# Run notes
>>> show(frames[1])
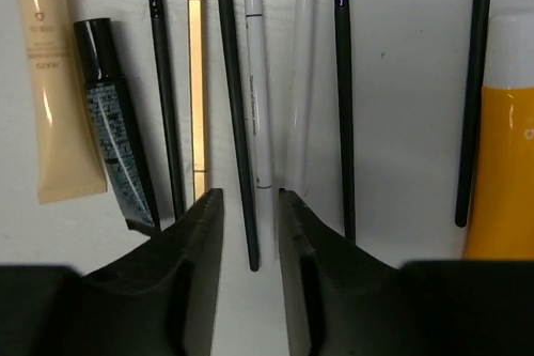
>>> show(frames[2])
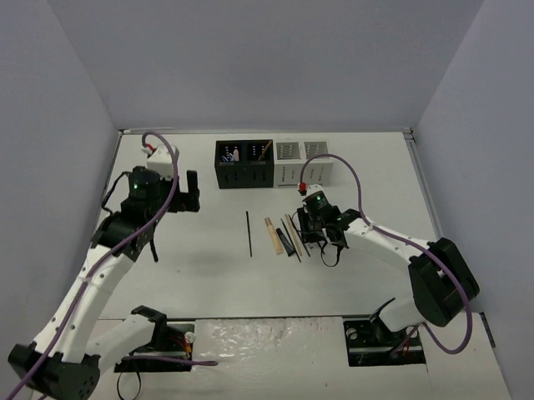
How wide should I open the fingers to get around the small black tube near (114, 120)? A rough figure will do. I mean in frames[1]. I'd put it at 2 centimetres.
